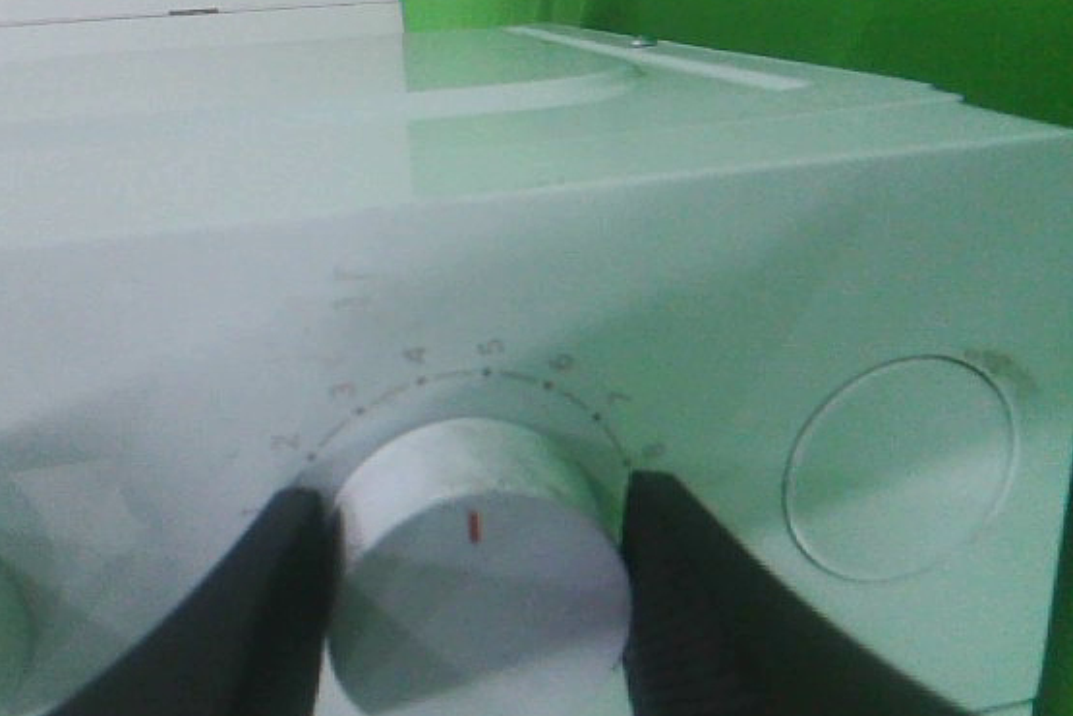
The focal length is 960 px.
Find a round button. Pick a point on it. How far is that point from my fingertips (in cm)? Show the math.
Where the fingertips would meet: at (458, 558), depth ≈ 12.0 cm
Round button: at (898, 471), depth ≈ 13.0 cm
Forward = object depth - fingertip depth = 13.0 - 12.0 = 1.0 cm
Right of the fingertips ≈ 5.8 cm
Down from the fingertips ≈ -0.9 cm
Total distance = sqrt(forward^2 + right^2 + down^2) = sqrt(1.0^2 + 5.8^2 + (-0.9)^2) = 6.0 cm
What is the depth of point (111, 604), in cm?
11.8
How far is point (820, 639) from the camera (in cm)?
8.6
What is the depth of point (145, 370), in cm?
10.8
